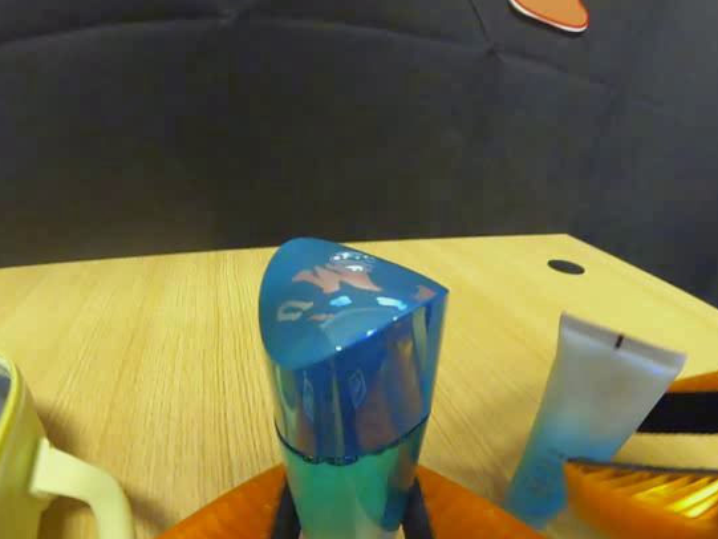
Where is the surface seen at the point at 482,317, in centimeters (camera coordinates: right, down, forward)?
(13.0, 5.7, 43.3)

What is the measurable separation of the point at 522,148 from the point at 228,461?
613 millimetres

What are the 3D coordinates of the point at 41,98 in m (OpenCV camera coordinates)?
(-0.373, -0.235, 0.361)

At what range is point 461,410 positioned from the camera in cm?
29.9

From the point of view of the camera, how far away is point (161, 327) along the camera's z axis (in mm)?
386

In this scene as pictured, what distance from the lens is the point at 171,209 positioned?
0.51m

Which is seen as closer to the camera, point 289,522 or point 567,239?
point 289,522

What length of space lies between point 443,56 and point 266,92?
0.24 m

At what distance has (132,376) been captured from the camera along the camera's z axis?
0.31 metres

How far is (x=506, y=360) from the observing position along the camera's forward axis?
1.203 ft

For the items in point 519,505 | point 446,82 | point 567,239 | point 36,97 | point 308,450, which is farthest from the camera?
point 567,239

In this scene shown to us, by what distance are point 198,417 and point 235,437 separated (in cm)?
3.6

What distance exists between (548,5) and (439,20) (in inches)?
7.98

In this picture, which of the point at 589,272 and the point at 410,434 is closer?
the point at 410,434

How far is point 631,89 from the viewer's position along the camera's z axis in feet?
1.96

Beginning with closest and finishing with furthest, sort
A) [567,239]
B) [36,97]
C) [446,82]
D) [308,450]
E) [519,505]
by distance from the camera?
[308,450], [519,505], [36,97], [446,82], [567,239]

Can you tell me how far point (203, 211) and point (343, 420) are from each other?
19.72 inches

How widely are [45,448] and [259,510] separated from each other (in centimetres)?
14.7

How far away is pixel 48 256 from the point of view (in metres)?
0.48

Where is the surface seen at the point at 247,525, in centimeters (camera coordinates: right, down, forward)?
(-3.0, 7.9, 9.4)

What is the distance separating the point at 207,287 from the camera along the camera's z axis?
466 millimetres

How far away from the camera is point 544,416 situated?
163mm
